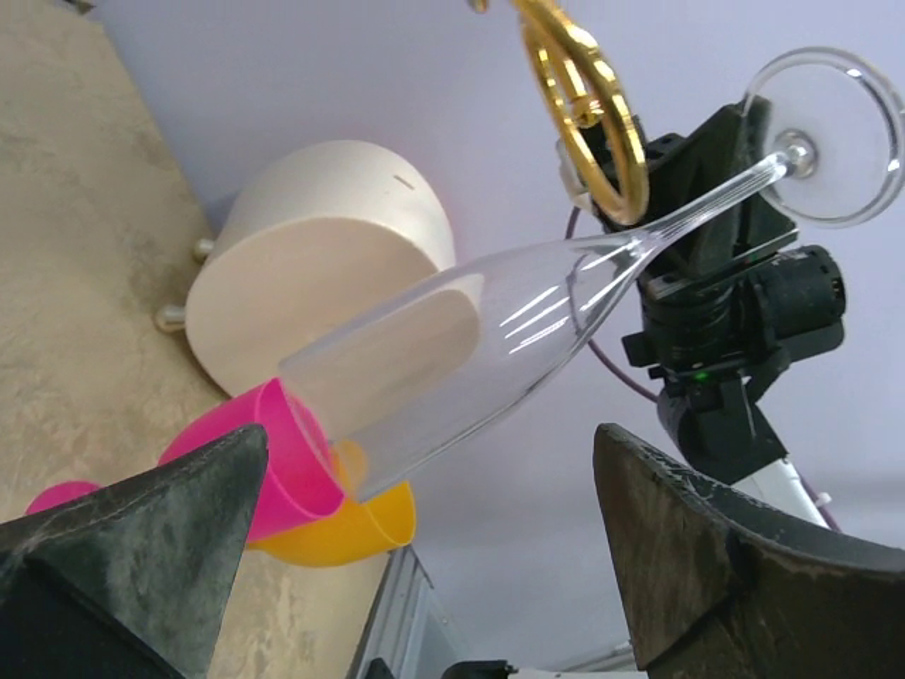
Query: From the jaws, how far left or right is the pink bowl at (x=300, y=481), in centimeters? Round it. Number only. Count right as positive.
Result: -9
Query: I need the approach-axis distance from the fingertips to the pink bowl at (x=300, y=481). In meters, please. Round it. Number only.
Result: 0.08
